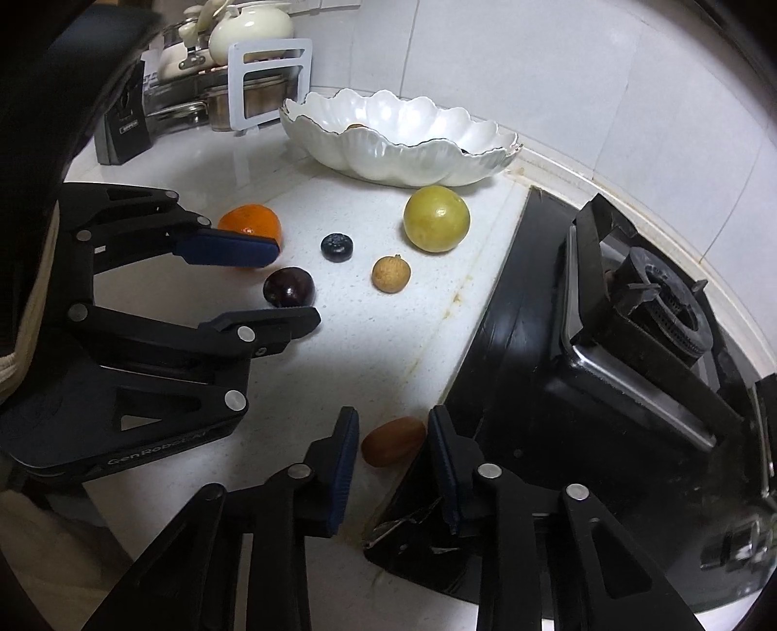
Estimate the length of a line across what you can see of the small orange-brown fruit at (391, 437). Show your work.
Physical size: about 1.7 cm
Edge pixels: (385, 423), (402, 459)
Size in the image = sqrt((402 - 385)^2 + (459 - 423)^2) = 40 px
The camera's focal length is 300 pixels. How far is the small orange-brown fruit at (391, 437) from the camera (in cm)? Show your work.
Depth = focal length * physical size / size in the image = 300 * 1.7 / 40 = 12.8 cm
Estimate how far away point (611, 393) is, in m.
0.156
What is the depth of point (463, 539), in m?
0.098
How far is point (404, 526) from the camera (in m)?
0.100
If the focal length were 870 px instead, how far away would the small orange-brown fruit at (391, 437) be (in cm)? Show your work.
Depth = focal length * physical size / size in the image = 870 * 1.7 / 40 = 37.0 cm
